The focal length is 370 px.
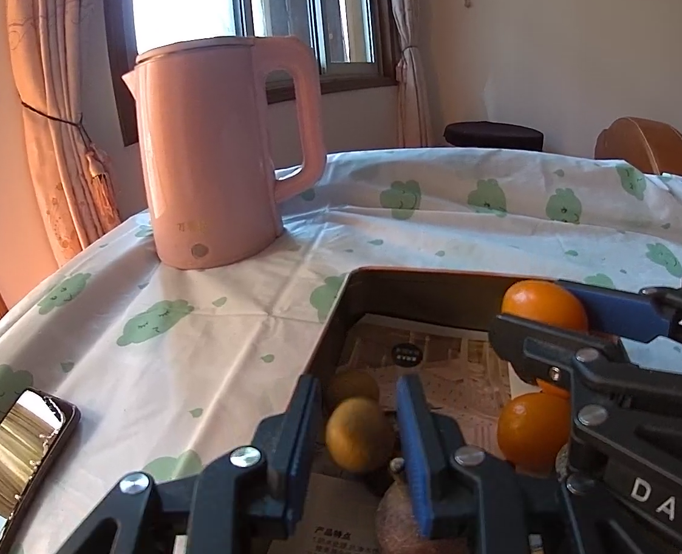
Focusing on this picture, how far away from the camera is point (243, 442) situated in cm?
16.9

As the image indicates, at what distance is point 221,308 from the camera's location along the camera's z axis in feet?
0.910

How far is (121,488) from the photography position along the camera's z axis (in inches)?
2.43

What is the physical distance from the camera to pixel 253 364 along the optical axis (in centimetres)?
22.0

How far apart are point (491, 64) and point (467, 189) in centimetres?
227.8

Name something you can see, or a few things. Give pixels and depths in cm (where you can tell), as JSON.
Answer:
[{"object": "open tin box", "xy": [352, 297], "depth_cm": 22.0}, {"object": "phone", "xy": [6, 491]}, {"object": "pink kettle", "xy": [221, 157], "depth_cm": 31.0}, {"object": "stem", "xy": [398, 466]}, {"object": "small yellow-brown fruit", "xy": [357, 441], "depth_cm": 11.9}, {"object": "tabletop", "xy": [221, 327], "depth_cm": 25.7}]

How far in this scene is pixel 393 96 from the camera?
214.8 centimetres

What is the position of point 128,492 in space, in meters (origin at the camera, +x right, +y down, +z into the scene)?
(-0.047, 0.046, 0.061)

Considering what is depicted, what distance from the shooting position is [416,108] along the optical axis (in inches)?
83.82

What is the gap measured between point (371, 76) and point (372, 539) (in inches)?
88.05

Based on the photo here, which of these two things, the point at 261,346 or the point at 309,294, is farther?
the point at 309,294

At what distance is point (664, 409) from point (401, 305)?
0.174 meters

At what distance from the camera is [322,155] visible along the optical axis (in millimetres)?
362

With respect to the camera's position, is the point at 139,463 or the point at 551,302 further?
the point at 139,463

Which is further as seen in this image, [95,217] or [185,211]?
[95,217]

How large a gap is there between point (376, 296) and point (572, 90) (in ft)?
8.181

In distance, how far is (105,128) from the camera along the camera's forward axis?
78.5cm

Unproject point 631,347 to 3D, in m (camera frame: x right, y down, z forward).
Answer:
(0.195, 0.045, 0.190)
